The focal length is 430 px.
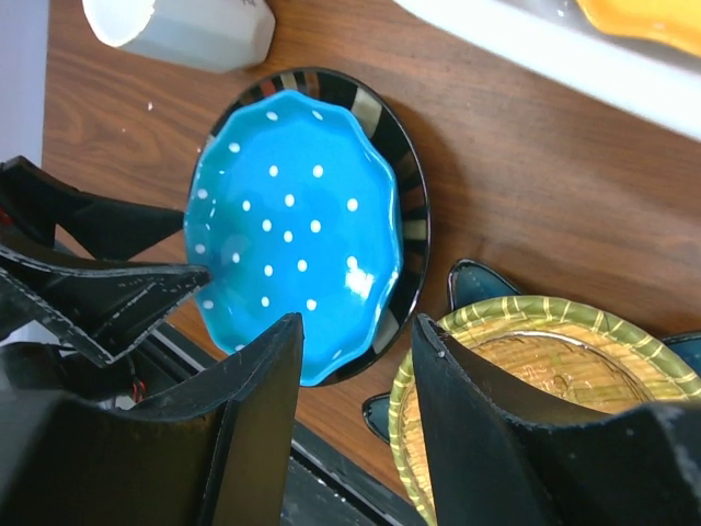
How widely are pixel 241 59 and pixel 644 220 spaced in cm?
29.7

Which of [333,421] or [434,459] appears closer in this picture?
[434,459]

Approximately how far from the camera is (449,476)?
0.296ft

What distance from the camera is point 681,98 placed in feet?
0.354

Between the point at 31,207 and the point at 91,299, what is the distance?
0.100 m

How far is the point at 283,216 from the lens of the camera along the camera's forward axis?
1.007ft

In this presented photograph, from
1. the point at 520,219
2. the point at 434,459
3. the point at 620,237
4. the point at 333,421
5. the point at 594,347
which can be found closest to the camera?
the point at 434,459

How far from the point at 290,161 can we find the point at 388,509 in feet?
0.942

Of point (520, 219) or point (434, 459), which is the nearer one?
point (434, 459)

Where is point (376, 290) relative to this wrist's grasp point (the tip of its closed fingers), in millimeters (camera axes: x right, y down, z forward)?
(11, -5, 109)

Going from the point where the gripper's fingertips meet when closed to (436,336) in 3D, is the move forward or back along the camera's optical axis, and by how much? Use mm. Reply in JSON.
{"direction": "back", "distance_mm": 31}

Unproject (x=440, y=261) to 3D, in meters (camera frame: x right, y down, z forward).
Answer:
(0.056, -0.006, 0.299)

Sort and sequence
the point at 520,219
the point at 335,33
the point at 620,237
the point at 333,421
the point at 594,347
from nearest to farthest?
the point at 594,347 → the point at 620,237 → the point at 520,219 → the point at 335,33 → the point at 333,421

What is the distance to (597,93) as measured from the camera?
120 millimetres

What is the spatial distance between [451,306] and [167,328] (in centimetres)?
35.4

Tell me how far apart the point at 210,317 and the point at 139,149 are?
0.240 meters

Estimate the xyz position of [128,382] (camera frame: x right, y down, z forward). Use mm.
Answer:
(-263, 129, 486)

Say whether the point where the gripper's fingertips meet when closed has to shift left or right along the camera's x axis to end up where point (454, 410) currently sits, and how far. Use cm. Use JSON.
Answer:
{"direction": "right", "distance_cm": 2.0}

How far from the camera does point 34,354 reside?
41.0 cm

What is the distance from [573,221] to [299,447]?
0.301 meters

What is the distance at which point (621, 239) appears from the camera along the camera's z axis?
0.240 metres

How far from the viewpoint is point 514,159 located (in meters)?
0.265

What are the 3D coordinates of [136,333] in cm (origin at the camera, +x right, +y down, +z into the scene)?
(-14.3, 4.1, 27.5)

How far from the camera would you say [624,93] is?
0.115 m

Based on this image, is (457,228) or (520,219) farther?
(457,228)

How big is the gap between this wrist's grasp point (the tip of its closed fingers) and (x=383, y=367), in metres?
0.196

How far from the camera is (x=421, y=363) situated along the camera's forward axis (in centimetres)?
12.9
